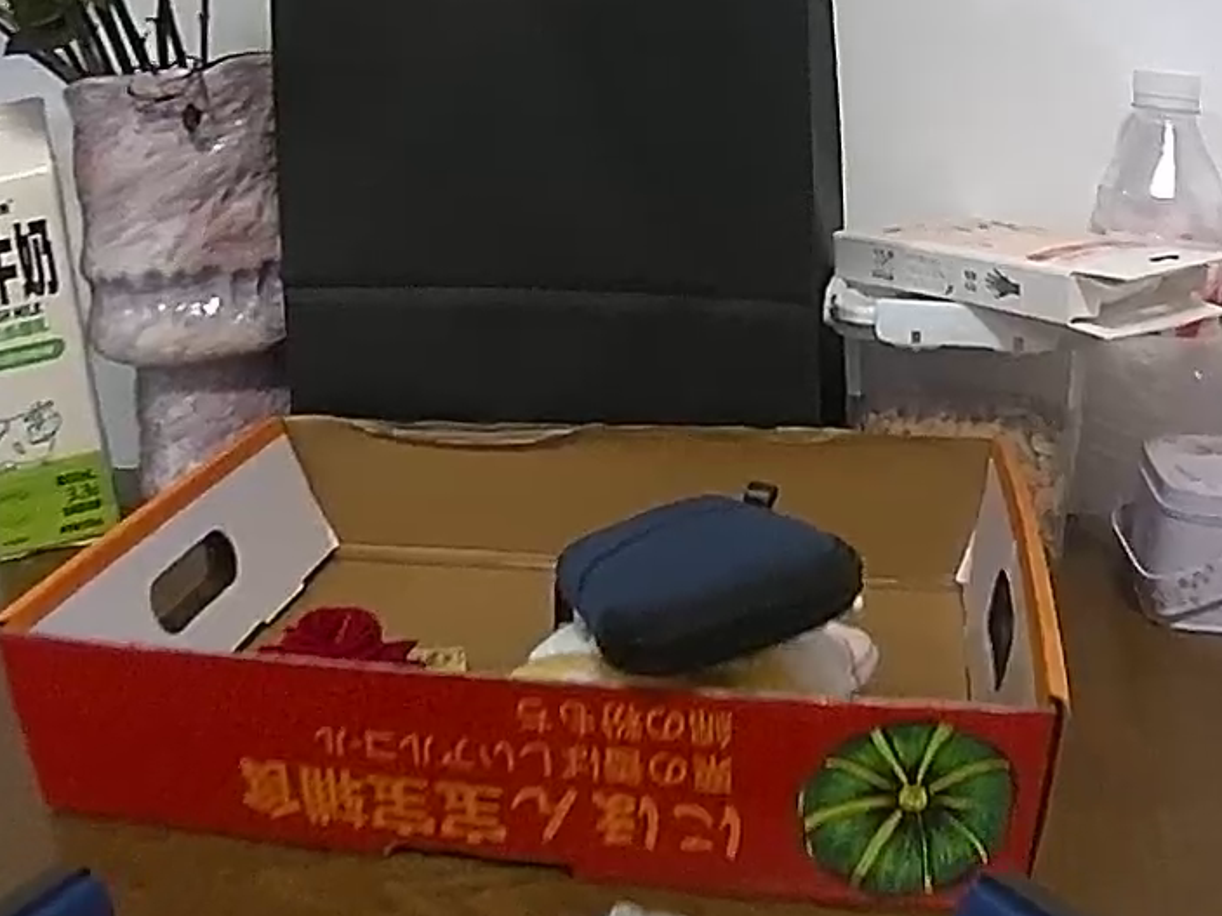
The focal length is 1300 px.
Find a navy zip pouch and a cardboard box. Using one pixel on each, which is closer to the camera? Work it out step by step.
Navy zip pouch: pixel (675, 588), depth ≈ 32.5 cm
Cardboard box: pixel (145, 706), depth ≈ 38.7 cm
Comparison: 32.5 < 38.7
Closer: navy zip pouch
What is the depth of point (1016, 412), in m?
0.517
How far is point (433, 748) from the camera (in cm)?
36.4
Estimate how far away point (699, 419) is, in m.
0.549
